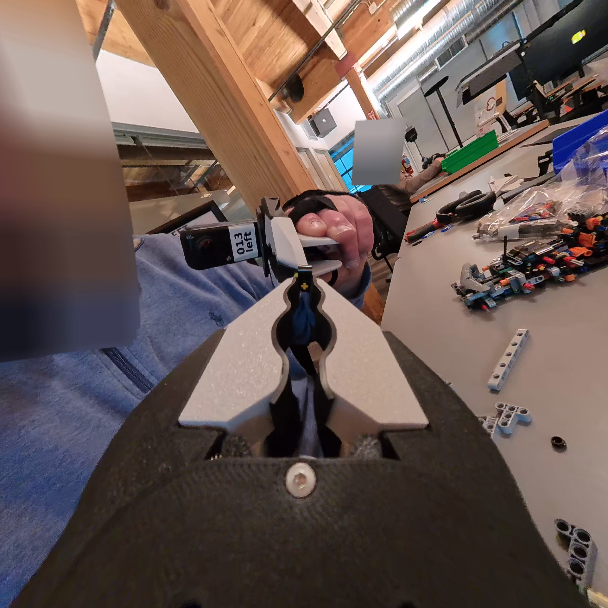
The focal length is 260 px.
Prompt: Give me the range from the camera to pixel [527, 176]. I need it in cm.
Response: 79.7 centimeters

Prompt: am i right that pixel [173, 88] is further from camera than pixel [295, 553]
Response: yes

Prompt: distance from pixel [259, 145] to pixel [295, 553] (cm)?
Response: 83.2 centimeters

